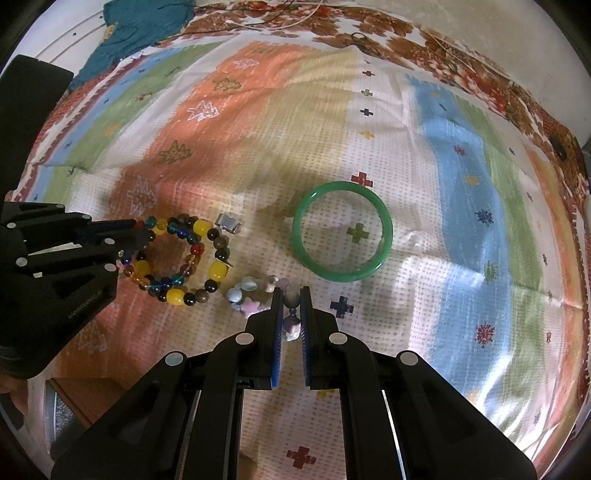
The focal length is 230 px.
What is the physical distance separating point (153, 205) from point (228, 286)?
0.102 m

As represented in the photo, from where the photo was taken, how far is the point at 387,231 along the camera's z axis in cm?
15.4

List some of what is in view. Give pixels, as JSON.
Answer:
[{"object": "pale charm bracelet", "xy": [255, 294]}]

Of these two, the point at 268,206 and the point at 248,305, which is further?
the point at 268,206

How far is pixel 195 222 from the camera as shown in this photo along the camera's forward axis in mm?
166

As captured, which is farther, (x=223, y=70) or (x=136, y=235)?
(x=223, y=70)

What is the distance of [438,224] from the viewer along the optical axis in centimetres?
17.5

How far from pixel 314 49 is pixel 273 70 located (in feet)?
0.449

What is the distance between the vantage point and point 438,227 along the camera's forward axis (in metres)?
0.174

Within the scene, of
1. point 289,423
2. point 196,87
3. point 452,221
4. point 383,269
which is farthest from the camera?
point 196,87

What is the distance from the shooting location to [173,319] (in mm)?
140

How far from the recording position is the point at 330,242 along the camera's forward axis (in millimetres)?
165

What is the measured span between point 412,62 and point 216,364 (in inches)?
24.08

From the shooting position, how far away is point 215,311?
0.476ft

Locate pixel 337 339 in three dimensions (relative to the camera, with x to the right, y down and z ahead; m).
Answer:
(0.015, 0.036, 0.076)

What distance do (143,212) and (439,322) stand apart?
26.5 centimetres

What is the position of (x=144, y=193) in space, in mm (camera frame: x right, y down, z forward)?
(-136, -43, 170)

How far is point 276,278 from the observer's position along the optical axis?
15.3 centimetres
